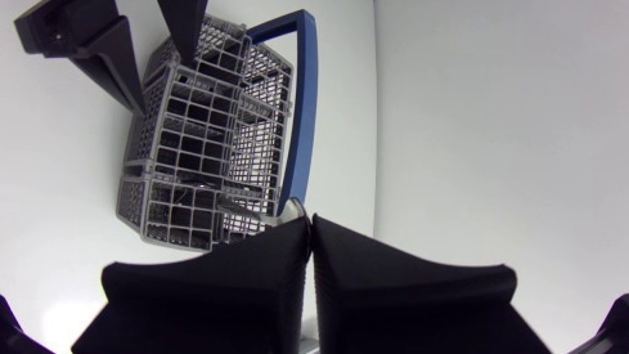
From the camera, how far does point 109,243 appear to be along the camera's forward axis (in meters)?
0.27

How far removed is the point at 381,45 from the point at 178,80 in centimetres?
71.4

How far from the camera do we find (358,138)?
688 millimetres

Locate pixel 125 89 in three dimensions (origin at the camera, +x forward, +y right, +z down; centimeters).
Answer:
(13.2, -10.5, -4.5)

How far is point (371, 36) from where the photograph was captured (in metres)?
0.77

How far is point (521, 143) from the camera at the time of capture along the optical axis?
528 millimetres

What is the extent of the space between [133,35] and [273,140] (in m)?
0.23

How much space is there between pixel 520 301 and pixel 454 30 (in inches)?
27.26

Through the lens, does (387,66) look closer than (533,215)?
No

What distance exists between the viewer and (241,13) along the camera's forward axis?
415 millimetres

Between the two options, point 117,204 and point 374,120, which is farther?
point 374,120

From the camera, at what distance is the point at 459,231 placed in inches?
24.10

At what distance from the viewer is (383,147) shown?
762mm

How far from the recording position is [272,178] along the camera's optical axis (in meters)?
0.32

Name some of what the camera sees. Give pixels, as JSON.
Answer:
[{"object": "grey wire cutlery basket", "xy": [207, 142]}]

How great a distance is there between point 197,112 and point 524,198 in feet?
2.08

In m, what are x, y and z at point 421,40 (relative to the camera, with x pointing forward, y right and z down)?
(0.705, 0.297, -0.370)

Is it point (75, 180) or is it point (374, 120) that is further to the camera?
point (374, 120)
